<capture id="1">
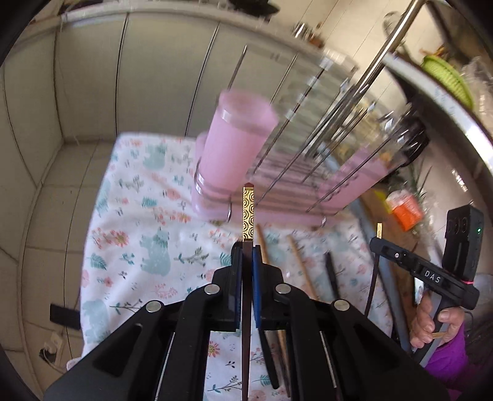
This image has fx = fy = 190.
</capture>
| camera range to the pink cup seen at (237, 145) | 17.4 centimetres |
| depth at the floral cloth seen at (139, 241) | 20.9 centimetres |
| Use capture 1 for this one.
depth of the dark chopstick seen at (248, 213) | 13.1 centimetres |
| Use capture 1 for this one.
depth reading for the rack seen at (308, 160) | 39.9 centimetres |
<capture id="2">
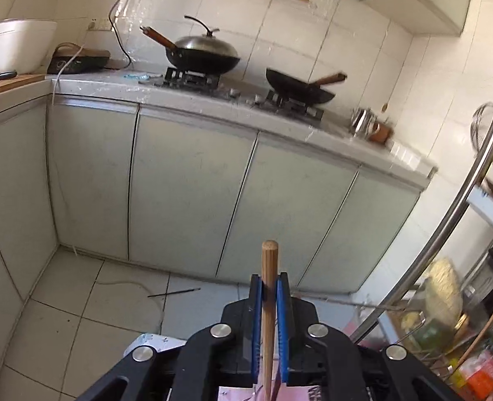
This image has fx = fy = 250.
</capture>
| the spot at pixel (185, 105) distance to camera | 71.2 centimetres |
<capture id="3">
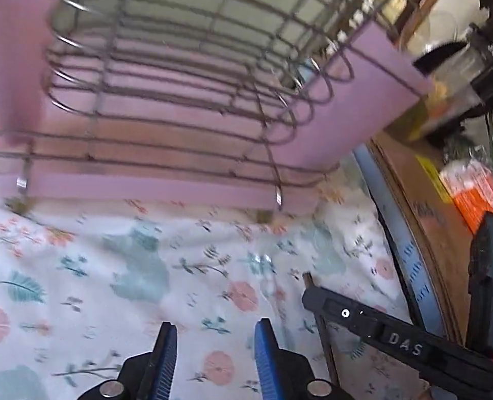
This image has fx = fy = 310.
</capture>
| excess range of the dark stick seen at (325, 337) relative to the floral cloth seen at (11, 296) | 8.4 centimetres |
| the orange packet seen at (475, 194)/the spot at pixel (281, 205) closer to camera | the spot at pixel (281, 205) |
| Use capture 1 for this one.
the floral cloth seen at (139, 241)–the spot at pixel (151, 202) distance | 5.8 centimetres |
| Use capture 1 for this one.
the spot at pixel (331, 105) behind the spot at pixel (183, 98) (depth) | 19.1 centimetres |
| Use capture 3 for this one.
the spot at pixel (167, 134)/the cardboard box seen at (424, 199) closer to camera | the spot at pixel (167, 134) |
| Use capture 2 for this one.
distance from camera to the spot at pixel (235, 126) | 76.6 centimetres |
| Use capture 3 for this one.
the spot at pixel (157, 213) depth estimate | 21.2 centimetres |
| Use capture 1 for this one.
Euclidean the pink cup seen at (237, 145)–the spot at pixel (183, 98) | 79.9 centimetres |
